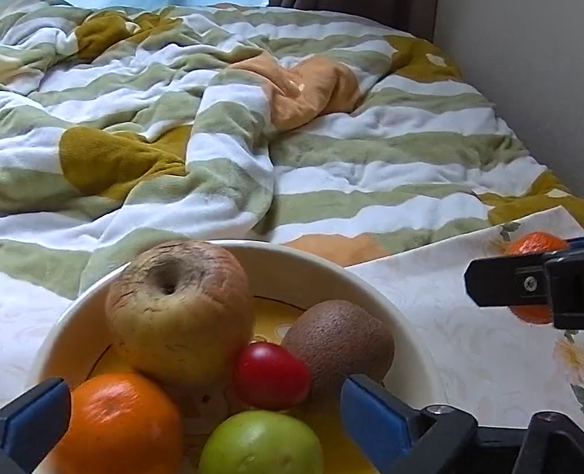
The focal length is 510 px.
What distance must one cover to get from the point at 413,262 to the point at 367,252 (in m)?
0.177

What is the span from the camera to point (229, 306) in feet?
0.716

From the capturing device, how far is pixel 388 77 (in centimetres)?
93.9

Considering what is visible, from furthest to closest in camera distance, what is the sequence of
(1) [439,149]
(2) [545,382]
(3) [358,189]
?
1. (1) [439,149]
2. (3) [358,189]
3. (2) [545,382]

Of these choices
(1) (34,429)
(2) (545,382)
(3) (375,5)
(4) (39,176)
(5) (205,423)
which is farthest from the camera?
(3) (375,5)

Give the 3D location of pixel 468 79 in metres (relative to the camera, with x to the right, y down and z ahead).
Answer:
(0.458, -0.398, 1.188)

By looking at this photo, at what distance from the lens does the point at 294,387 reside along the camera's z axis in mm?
210

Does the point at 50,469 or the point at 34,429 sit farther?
the point at 50,469

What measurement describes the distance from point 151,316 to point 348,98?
2.336ft

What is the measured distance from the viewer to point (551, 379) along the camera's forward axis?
0.290 m

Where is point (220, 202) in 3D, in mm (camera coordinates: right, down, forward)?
(-75, -37, 531)

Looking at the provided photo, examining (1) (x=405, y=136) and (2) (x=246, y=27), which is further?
(2) (x=246, y=27)

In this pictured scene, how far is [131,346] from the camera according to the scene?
8.17 inches

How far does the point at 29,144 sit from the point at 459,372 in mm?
573

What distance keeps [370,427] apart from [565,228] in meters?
0.340

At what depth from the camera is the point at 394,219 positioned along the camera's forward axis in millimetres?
599

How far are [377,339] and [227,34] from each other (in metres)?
0.840

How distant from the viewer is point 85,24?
0.904m

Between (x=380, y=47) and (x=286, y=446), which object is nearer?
(x=286, y=446)

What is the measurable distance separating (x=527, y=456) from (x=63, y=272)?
0.514 m

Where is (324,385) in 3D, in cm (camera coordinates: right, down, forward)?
(1.6, 6.7, 22.4)

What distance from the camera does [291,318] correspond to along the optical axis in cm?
28.4

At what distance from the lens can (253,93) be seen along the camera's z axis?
72.9 cm
